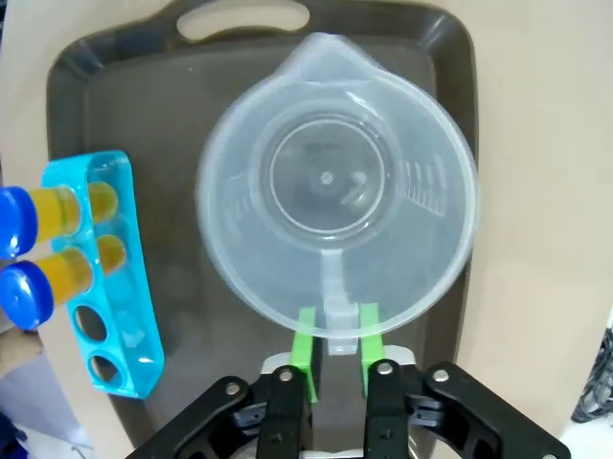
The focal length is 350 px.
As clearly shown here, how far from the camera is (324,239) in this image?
0.665 ft

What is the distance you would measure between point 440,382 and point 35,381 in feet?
7.236

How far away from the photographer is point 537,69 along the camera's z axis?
0.206m

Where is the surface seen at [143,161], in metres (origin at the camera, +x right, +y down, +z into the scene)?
(-0.116, -0.051, 0.219)

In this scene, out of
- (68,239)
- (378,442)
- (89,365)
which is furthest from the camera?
(89,365)

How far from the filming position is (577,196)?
0.233 meters

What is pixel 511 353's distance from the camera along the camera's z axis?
10.68 inches

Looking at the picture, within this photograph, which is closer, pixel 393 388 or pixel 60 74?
pixel 393 388

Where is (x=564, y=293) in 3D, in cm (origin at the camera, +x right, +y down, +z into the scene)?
(23.3, 5.4, 25.7)

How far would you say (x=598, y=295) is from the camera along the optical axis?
26.0cm

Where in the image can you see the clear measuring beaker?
[335,186]

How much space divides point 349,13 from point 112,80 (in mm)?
168

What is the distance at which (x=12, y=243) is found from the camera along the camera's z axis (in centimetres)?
11.6

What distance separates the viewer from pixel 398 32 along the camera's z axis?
19.2 cm

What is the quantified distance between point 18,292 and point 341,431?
0.922 feet

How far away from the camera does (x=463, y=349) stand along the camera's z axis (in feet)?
0.878

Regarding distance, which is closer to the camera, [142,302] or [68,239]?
[68,239]

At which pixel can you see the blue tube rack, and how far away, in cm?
[106,277], 18.9 cm

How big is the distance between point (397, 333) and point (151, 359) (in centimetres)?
18.9
